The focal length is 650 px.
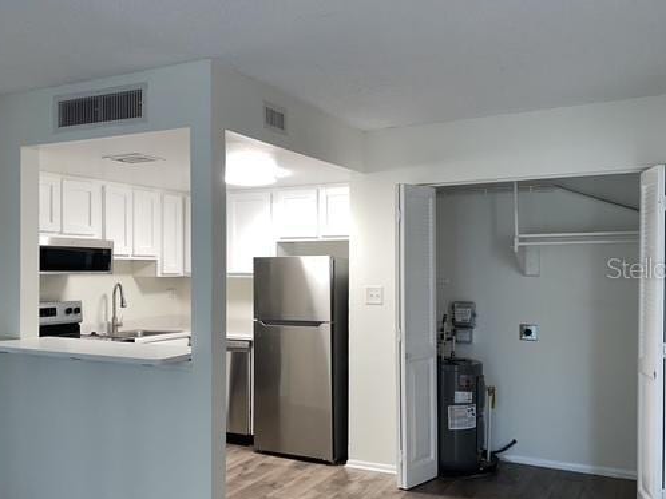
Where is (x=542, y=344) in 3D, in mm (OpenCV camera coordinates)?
(1547, 705, 4859)

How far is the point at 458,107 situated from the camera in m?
4.08

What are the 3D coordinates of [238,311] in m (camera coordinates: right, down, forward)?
(-0.90, 0.58, 6.12)

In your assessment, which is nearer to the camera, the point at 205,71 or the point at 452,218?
the point at 205,71

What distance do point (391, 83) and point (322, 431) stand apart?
263 cm

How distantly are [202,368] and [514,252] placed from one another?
2.80 meters

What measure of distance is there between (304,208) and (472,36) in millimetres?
2693

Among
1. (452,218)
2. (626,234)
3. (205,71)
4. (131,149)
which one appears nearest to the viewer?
(205,71)

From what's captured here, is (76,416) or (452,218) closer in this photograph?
(76,416)

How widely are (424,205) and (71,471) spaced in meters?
2.76

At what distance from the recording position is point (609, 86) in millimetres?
3660

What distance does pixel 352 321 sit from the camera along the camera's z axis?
4.76 metres

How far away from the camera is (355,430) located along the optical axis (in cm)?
475

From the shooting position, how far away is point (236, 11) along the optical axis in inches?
99.0

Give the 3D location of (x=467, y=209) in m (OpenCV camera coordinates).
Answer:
(1.05, -0.31, 5.14)

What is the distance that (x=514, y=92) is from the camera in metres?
3.75

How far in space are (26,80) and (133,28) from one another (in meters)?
1.10

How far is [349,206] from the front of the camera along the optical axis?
4.88 meters

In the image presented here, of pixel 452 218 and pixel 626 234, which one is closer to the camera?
pixel 626 234

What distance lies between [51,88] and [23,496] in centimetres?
231

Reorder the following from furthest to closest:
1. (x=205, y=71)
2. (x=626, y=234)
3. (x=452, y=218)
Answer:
(x=452, y=218) → (x=626, y=234) → (x=205, y=71)

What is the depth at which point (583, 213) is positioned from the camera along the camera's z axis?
15.6ft

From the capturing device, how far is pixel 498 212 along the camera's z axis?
16.5 feet
